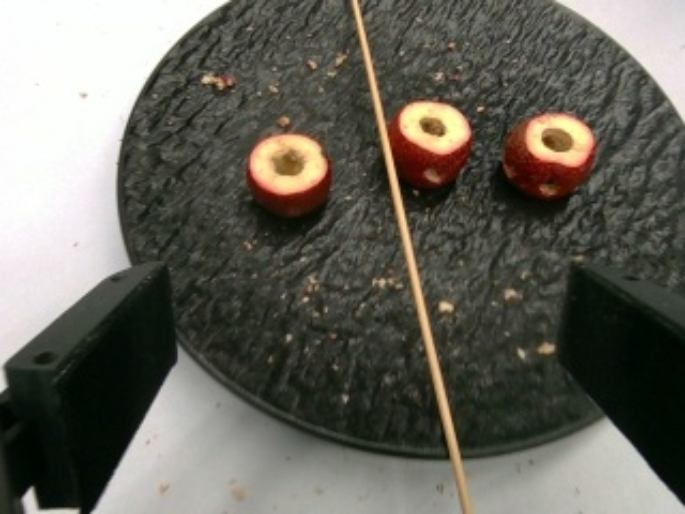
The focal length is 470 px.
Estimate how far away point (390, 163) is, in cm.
16.3
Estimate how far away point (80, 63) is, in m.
0.21
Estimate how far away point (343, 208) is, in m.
0.17
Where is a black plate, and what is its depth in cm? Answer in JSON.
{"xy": [298, 326], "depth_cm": 14.7}
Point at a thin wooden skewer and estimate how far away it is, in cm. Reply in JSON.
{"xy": [452, 450], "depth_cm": 12.2}
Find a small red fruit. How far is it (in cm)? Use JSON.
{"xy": [290, 165], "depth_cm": 16.5}
